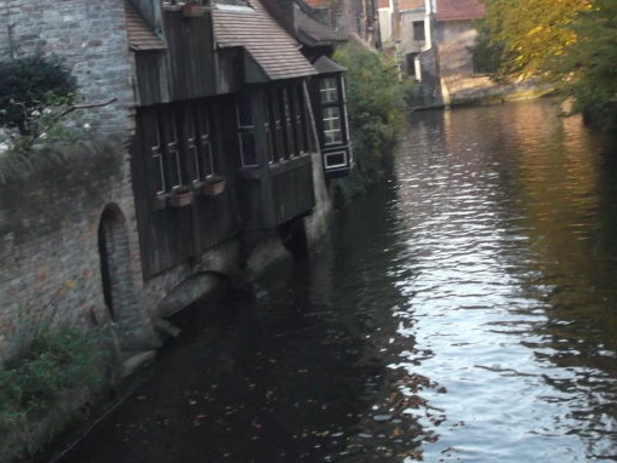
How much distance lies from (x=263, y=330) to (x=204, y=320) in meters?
1.31

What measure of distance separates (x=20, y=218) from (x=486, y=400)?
581cm

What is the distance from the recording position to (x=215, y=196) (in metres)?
19.2

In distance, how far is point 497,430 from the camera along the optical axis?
12238mm

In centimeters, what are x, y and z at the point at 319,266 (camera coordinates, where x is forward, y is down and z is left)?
(2226, 68, -22)

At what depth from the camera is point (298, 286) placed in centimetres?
2053

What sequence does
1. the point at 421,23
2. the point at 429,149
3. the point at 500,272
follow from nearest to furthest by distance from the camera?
the point at 500,272, the point at 429,149, the point at 421,23

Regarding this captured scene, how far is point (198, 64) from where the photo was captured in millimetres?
17865

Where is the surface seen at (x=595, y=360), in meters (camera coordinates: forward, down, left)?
(14.24, 1.66, -3.68)

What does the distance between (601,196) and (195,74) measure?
12.6 m

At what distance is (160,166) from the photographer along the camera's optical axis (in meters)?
17.2

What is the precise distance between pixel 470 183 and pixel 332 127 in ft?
23.0

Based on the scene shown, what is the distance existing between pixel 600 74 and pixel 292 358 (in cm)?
2091

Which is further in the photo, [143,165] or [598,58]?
[598,58]

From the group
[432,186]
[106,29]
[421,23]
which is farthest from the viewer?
[421,23]

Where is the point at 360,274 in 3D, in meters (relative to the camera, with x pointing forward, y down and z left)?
(20.89, 0.80, -0.97)

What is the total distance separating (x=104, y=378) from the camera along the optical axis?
14154 millimetres

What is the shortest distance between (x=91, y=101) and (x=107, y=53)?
707mm

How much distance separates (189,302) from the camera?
18.6 metres

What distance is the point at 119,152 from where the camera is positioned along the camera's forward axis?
15897 millimetres

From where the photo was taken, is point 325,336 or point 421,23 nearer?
point 325,336

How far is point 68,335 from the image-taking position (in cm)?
1378

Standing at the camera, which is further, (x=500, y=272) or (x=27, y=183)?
(x=500, y=272)
